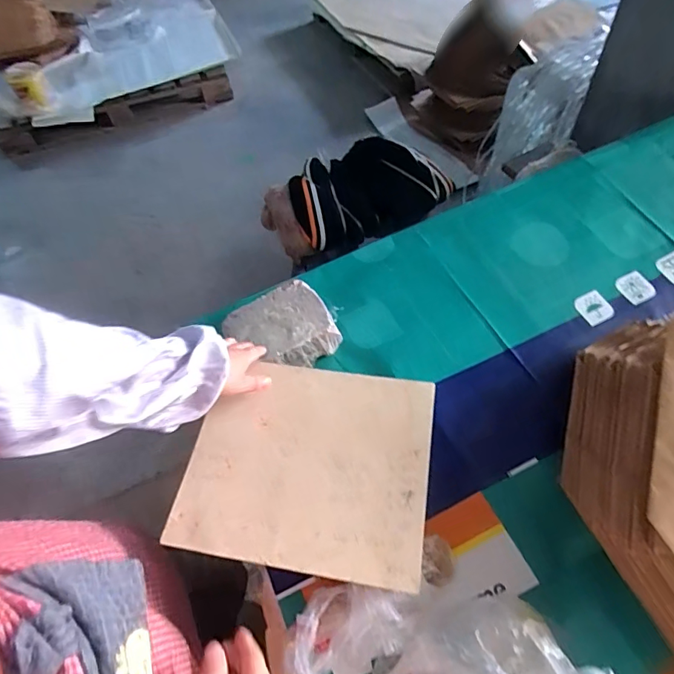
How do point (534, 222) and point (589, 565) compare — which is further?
point (534, 222)

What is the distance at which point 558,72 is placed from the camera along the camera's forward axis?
1428 mm

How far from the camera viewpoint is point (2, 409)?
305 millimetres

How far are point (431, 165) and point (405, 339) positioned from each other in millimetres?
631

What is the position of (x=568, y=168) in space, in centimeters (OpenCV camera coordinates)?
(42.7, -31.1, 85.6)

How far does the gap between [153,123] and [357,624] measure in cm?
261.8

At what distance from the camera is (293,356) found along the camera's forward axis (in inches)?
26.64

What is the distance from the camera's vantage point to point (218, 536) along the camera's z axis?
511mm

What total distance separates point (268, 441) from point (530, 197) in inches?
24.48

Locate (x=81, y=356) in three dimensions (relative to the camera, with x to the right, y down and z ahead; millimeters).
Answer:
(-208, 16, 378)

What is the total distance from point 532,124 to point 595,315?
3.184 feet

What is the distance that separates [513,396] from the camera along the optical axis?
0.659 meters

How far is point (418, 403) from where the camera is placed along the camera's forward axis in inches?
22.64

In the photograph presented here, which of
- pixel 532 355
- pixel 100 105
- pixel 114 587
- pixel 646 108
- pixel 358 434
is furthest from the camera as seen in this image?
pixel 100 105

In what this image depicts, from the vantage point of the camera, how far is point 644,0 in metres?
0.999

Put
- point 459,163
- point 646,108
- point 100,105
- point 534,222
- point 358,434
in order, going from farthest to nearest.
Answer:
point 100,105, point 459,163, point 646,108, point 534,222, point 358,434

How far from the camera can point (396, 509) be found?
20.29 inches

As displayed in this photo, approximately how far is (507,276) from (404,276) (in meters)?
0.169

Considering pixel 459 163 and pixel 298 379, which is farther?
pixel 459 163

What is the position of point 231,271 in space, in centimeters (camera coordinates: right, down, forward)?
(-43.5, -27.0, 191.1)

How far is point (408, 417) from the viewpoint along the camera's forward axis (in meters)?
0.567

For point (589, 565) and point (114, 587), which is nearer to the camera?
point (114, 587)

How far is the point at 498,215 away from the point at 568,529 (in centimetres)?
50.8
